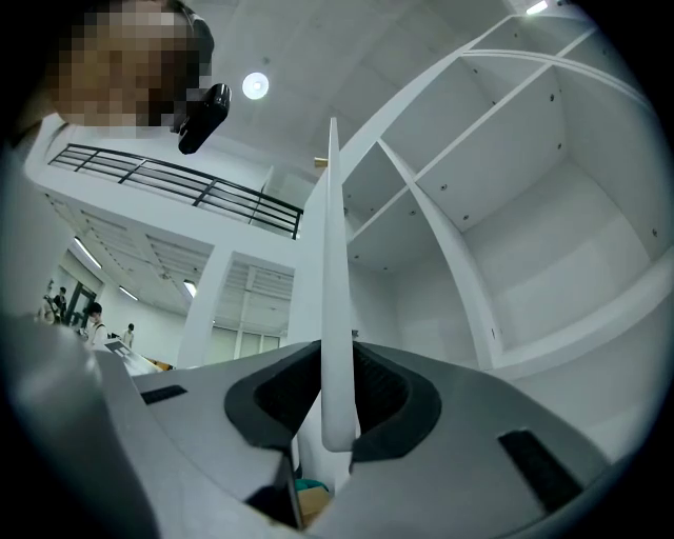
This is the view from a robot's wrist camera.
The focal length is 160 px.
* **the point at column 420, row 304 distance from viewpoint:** 0.42 m.
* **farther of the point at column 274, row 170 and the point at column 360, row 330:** The point at column 274, row 170.
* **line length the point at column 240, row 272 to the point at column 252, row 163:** 2.37 m.
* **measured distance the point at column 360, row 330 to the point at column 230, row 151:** 4.02 m.
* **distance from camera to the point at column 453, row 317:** 0.33 m.
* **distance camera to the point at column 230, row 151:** 2.49 m.
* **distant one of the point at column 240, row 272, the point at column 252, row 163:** The point at column 252, row 163.
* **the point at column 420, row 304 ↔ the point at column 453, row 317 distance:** 0.10 m.
